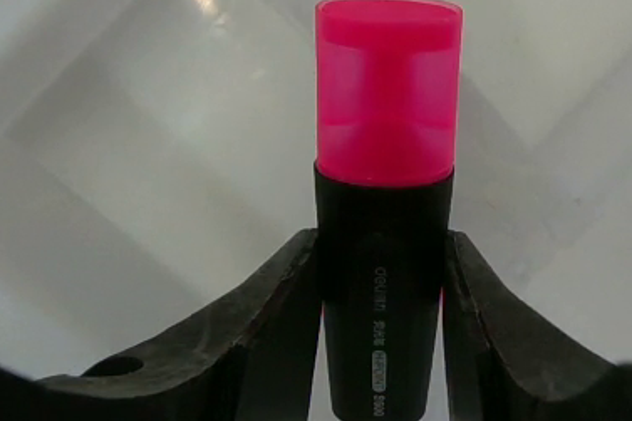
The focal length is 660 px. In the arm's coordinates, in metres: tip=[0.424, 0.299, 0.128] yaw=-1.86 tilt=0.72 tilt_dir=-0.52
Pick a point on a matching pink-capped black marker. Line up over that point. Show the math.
Matching pink-capped black marker: pixel (386, 49)
Going straight down, the gripper lands at: (381, 245)
Offset right in the image ≈ -0.004 m
Offset up in the image ≈ 0.044 m
Image right, in the arm's axes = (cos(yaw), sin(yaw)) = (cos(-1.86), sin(-1.86)) = (-0.285, -0.958)
Image up, in the arm's axes = (-sin(yaw), cos(yaw)) = (0.958, -0.285)
Move = offset right × image right + offset up × image up = -0.004 × (-0.285, -0.958) + 0.044 × (0.958, -0.285) = (0.043, -0.009) m
Target = tip + move = (0.424, 0.299) + (0.043, -0.009) = (0.467, 0.290) m
Length of the move = √(0.043² + (-0.009)²) = 0.044 m
Lined up already (within 0.02 m)? 0.044 ≥ 0.02, so no
